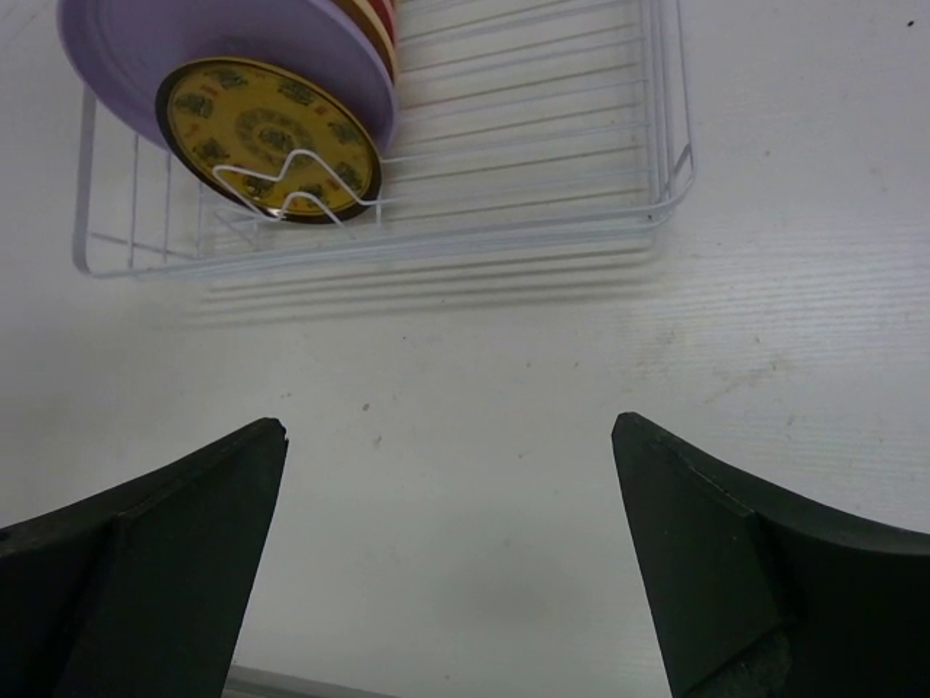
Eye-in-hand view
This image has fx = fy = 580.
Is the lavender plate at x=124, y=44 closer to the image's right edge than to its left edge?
No

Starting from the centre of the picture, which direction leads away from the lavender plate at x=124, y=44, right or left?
Right

